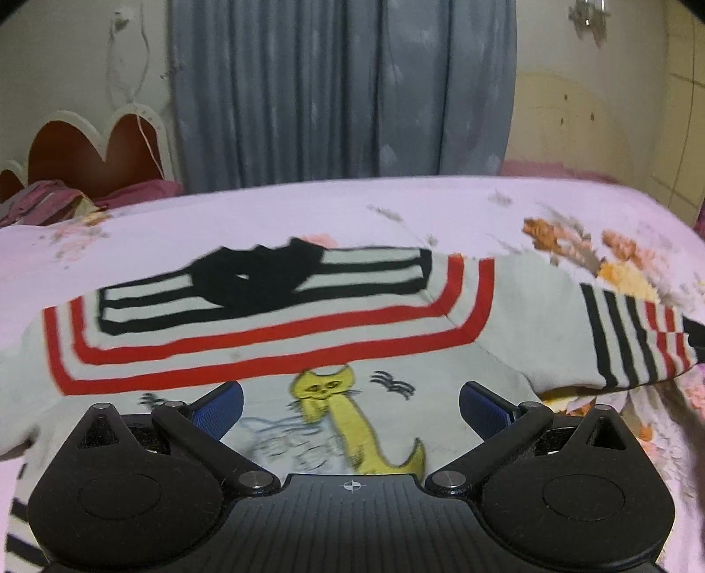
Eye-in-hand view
Identify the one closer to the camera: the spot at pixel column 531, row 151 or the spot at pixel column 433, row 100. The spot at pixel column 433, row 100.
Identify the one closer to the camera: the spot at pixel column 617, row 324 or the spot at pixel column 128, row 396. The spot at pixel column 128, row 396.
Identify the one closer to the camera: the spot at pixel column 352, row 314 or the spot at pixel column 634, row 237. The spot at pixel column 352, row 314.
What's the 3D distance the spot at pixel column 128, row 396 to the spot at pixel column 433, row 100? 169.7 cm.
Please report the distance between the lens and the spot at pixel column 121, row 300. 35.5 cm.
